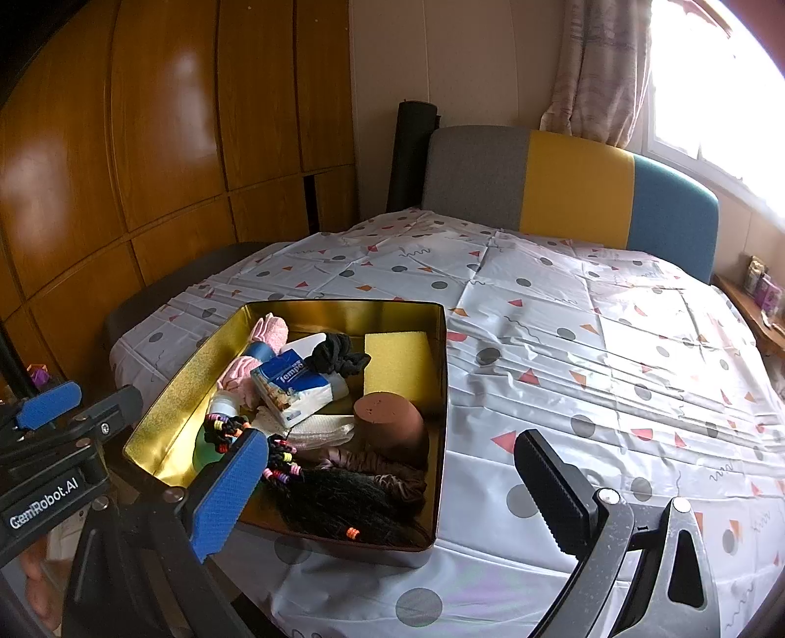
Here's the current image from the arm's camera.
Of the headboard and the patterned sheet at (609,351), which has the smaller depth?

The patterned sheet

To grasp the brown egg-shaped sponge, what opening width is needed?

Around 2.4in

Measure the headboard at (513,178) to the box at (159,446), straight line.

Around 43.5in

